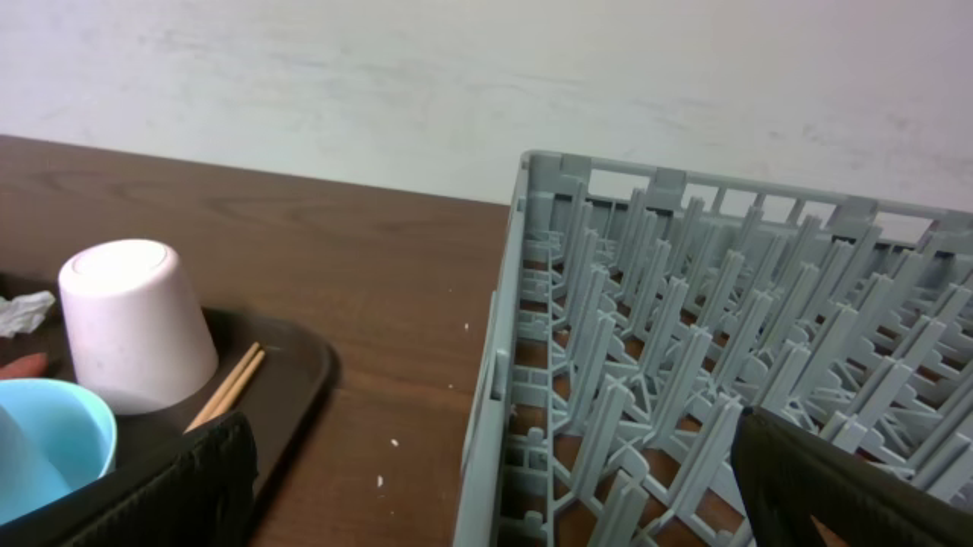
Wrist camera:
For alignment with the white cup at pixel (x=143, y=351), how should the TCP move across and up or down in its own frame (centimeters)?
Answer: left by 18.8; down by 8.2
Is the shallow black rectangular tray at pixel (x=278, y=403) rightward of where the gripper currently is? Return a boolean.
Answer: false
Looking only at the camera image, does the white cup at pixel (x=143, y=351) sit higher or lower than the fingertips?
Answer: higher
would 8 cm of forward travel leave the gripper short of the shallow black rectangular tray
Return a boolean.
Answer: true
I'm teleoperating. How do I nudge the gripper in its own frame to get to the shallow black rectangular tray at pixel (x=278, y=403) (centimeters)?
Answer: left by 12.7; down by 13.1; forward by 17.1
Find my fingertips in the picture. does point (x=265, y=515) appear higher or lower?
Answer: lower
